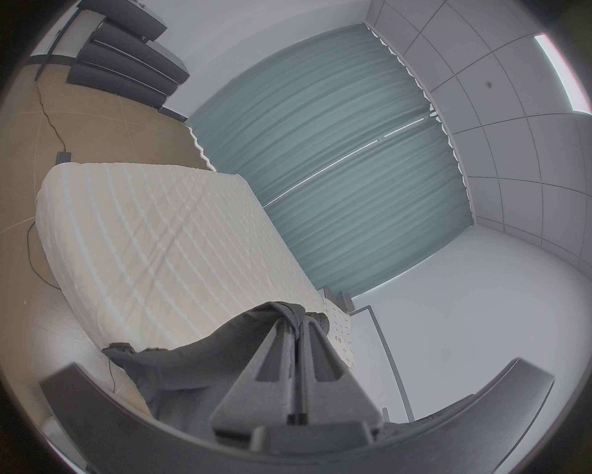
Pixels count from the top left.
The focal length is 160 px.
Does the camera see pixel (418, 167) at a greater distance than pixel (434, 307)?
Answer:
Yes
distance from camera to pixel (409, 321)? I need it in metres. Leave out the unit.
Answer:
1.30
depth from camera for pixel (193, 205)
I need it in metres. Leave out the unit.
Answer:
0.67
From the camera, how far is pixel (418, 182)? I need it in metres. Leave out the unit.
Answer:
1.61
Distance to pixel (288, 226) exceeds distance to pixel (219, 307) by how much? I need it in metres. Leave out the unit.
Answer:
1.40
Work out how far pixel (288, 226) is from pixel (418, 167). I need it in metres. Leave out the unit.
Answer:
1.77
